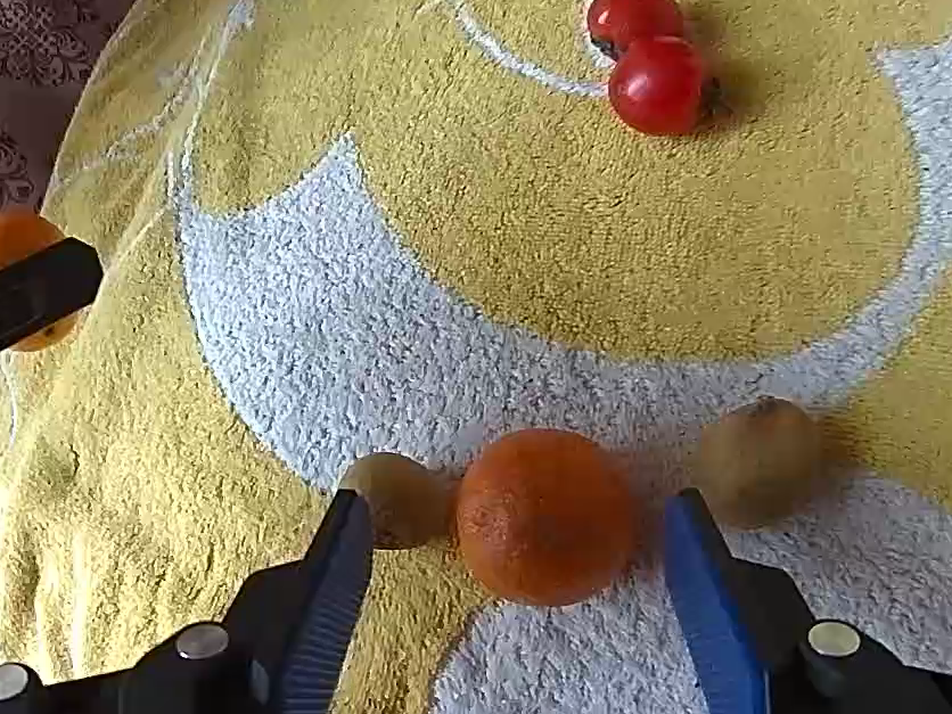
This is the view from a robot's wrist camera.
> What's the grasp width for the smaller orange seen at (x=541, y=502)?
0.038 m.
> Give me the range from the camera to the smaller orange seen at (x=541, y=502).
0.136 m.
